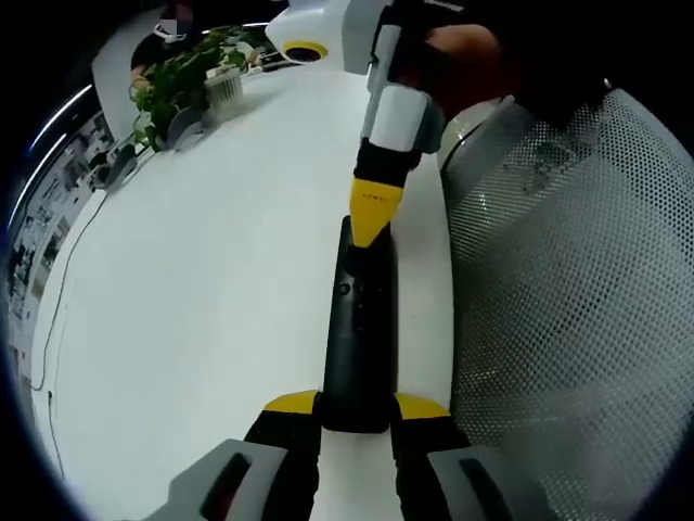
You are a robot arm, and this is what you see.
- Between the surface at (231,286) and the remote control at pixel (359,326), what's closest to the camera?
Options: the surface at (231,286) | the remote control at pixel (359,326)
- the remote control at pixel (359,326)
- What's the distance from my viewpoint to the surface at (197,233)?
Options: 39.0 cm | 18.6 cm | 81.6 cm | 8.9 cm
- 18.6 cm
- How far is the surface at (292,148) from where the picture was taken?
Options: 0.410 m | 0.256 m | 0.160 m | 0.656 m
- 0.256 m
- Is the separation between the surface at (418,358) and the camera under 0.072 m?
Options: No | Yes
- No
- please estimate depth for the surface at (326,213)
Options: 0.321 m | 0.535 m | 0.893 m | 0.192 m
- 0.192 m
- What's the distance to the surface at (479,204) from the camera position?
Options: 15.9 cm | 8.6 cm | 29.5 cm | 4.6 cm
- 15.9 cm
